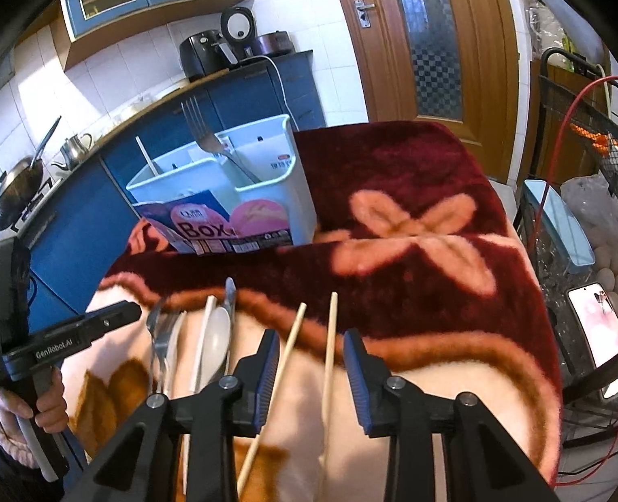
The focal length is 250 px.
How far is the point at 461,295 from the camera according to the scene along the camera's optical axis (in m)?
0.157

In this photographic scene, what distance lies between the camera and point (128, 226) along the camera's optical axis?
640mm

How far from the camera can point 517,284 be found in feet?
0.481

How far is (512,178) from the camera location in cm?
103.9

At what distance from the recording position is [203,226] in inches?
8.76

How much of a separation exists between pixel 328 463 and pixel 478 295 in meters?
0.156

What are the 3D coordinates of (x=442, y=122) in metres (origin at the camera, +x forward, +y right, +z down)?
(1.079, 0.718, -0.720)

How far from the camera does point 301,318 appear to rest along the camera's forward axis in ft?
0.589

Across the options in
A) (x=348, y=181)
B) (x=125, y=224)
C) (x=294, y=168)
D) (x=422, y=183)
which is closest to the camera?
(x=294, y=168)

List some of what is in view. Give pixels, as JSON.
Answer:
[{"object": "chopstick", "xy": [147, 156]}, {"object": "phone", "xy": [596, 324]}]

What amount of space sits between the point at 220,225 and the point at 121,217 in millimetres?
646

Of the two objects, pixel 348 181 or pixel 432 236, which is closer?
pixel 432 236

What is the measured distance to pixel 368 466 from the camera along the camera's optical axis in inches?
3.89

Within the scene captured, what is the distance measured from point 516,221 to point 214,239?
1.869 ft

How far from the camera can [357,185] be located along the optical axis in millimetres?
286

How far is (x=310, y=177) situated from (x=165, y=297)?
233 mm

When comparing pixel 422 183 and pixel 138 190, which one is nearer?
pixel 138 190

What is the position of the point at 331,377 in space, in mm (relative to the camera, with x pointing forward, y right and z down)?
(145, 15, 81)
